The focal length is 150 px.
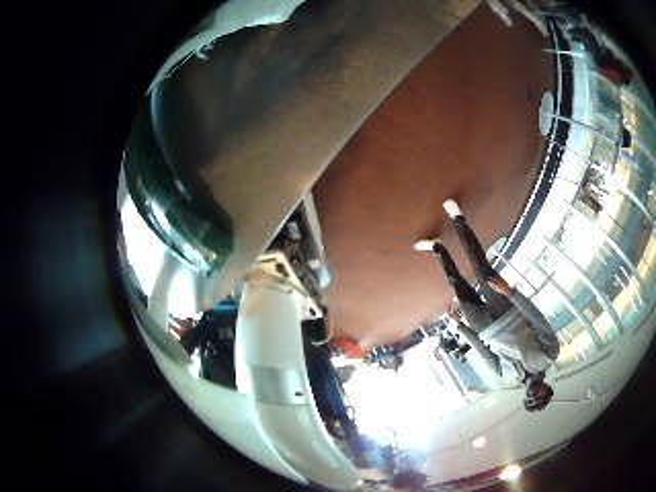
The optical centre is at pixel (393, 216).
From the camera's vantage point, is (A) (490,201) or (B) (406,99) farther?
(A) (490,201)

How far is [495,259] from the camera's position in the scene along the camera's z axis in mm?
2842

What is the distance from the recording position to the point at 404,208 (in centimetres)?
113.4

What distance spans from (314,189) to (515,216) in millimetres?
2785

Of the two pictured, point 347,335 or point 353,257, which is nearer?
point 353,257

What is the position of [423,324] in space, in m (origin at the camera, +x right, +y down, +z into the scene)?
(0.791, 2.912, 3.565)

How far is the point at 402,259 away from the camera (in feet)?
4.860

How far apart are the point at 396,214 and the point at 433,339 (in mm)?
4400

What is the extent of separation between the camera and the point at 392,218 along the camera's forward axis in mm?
1145

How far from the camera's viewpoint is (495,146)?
1.130 meters

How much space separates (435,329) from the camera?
3.742 meters

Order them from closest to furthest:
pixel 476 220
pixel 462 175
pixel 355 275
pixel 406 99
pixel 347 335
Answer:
pixel 406 99 < pixel 462 175 < pixel 355 275 < pixel 476 220 < pixel 347 335

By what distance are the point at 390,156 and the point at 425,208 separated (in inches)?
20.41

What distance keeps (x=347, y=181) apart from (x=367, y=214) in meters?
0.277

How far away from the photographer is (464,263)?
2153 mm

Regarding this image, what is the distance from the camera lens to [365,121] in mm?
720

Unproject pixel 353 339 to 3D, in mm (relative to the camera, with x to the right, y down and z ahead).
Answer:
(-772, 2352, 2400)

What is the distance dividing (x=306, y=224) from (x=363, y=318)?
2.032 meters

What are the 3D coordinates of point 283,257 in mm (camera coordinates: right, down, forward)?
(-136, 50, 161)

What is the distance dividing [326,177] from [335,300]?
1.329 m

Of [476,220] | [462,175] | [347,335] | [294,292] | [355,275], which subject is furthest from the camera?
[347,335]

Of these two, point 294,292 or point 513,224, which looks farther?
point 513,224

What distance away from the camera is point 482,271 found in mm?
967
